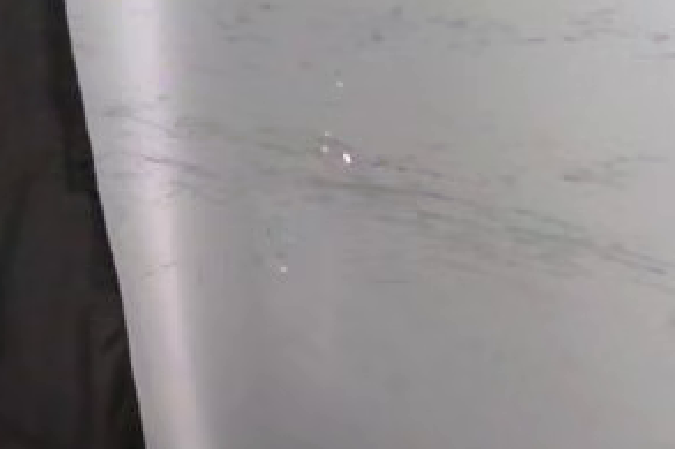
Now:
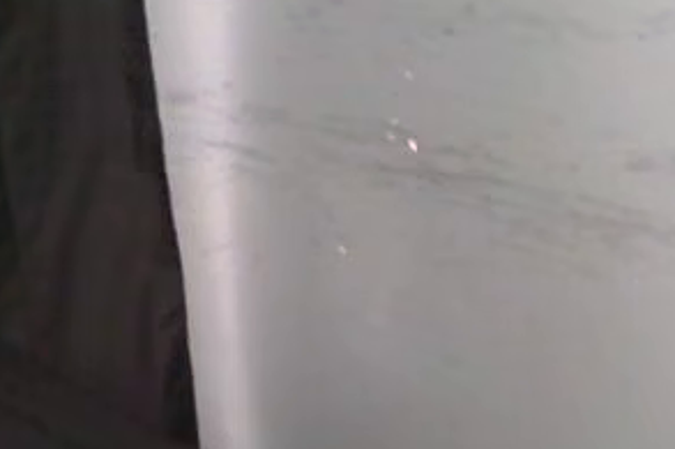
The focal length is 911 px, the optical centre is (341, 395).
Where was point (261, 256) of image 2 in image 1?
[204, 275]
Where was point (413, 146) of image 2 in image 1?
[348, 159]
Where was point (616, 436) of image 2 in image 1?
out of view
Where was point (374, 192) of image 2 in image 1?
[311, 208]
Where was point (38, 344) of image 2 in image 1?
out of view
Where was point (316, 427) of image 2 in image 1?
out of view
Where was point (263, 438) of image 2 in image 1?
out of view
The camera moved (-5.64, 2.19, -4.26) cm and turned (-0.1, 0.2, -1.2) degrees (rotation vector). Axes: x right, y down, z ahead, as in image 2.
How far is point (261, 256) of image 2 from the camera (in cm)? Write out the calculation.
Same point in image 1: (204, 275)
Lens distortion: small
Without the rotation = (204, 275) rotated by (0.1, -0.2, 1.2) degrees = (203, 270)
Disparity in x = 203 - 261 = -58 px
Pixels from centre = 203 - 341 = -138 px
Depth = (focal length · move right - pixels from centre · move ahead) / disparity = (911 · (-5.64) - (-138) · (-4.26)) / (-58) = (-5138.04 - 587.88) / (-58) = -5725.92 / (-58) = 98.7 cm
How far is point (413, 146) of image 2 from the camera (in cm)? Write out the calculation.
Same point in image 1: (348, 159)
Lens distortion: small
Without the rotation = (348, 159) rotated by (0.1, -0.2, 1.2) degrees = (350, 157)
Disparity in x = 350 - 413 = -63 px
Pixels from centre = 350 - 341 = 9 px
Depth = (focal length · move right - pixels from centre · move ahead) / disparity = (911 · (-5.64) - 9 · (-4.26)) / (-63) = (-5138.04 - (-38.34)) / (-63) = -5099.7 / (-63) = 80.9 cm
